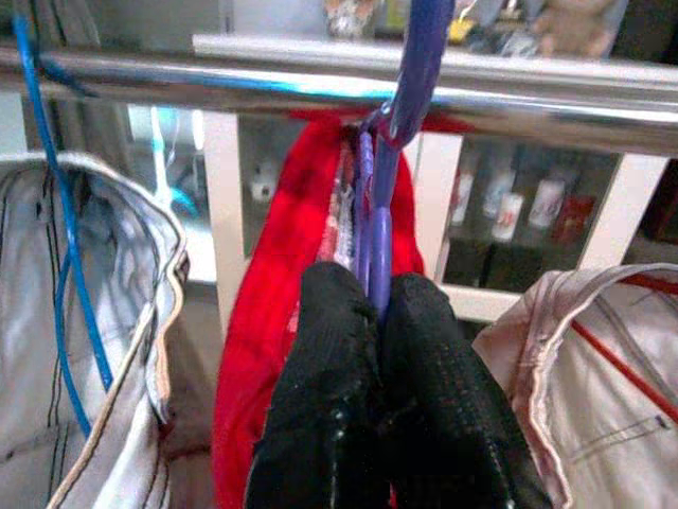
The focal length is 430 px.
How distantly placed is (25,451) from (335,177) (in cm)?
30.2

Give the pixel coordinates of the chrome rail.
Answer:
[592, 99]

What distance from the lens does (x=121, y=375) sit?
162 millimetres

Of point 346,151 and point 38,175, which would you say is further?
point 38,175

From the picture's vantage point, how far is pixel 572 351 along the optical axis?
275 millimetres

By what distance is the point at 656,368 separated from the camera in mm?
243

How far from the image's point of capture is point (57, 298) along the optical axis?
0.274 m

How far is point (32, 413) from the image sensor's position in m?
0.295

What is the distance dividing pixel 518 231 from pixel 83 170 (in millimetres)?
736

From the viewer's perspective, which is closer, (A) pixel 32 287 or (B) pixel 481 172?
(A) pixel 32 287

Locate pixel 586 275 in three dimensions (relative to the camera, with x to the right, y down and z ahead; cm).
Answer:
(15.6, 1.7, 26.4)

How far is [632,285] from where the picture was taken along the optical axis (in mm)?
252

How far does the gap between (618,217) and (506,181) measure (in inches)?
7.23

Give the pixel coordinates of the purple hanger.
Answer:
(395,148)

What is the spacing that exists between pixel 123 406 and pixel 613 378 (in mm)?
270

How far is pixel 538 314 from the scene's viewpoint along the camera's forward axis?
28.1 centimetres

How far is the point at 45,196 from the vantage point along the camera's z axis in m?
0.257

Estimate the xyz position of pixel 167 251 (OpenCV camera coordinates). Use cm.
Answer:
(-7.8, 0.1, 19.9)

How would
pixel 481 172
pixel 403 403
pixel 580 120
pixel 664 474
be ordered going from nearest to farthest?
pixel 403 403, pixel 580 120, pixel 664 474, pixel 481 172
